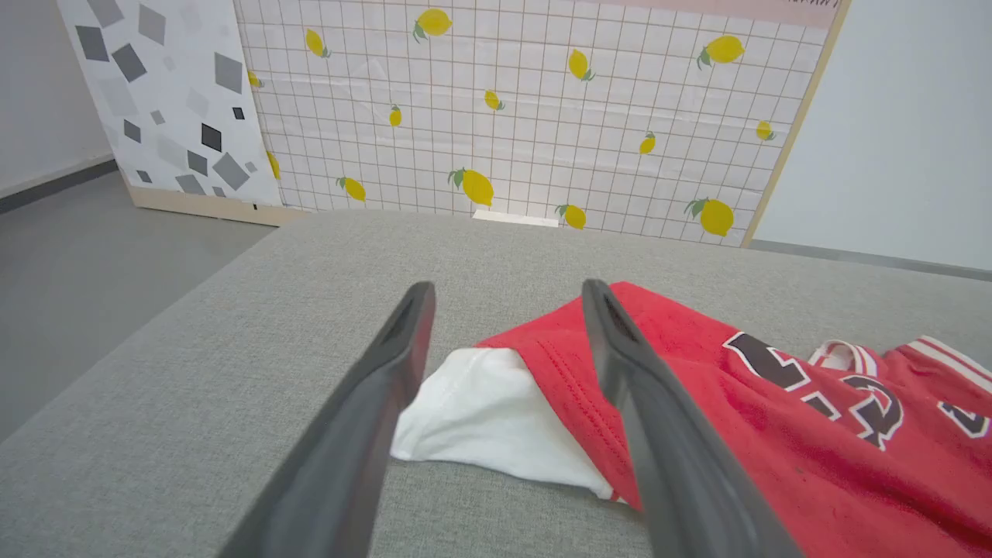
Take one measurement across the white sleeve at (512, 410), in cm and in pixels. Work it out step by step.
Physical size ≈ 5.9 cm
Edge pixels: (501, 471), (522, 359)
Apparent size = sqrt((522 - 501)^2 + (471 - 359)^2) = 114 px
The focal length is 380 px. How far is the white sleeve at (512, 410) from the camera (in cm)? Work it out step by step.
Distance = focal length * physical size / apparent size = 380 * 5.9 / 114 = 19.7 cm
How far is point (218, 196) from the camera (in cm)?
108.4
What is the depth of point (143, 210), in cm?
117.0
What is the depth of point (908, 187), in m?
0.957
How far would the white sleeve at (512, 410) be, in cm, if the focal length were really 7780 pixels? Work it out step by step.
Distance = focal length * physical size / apparent size = 7780 * 5.9 / 114 = 402.6 cm
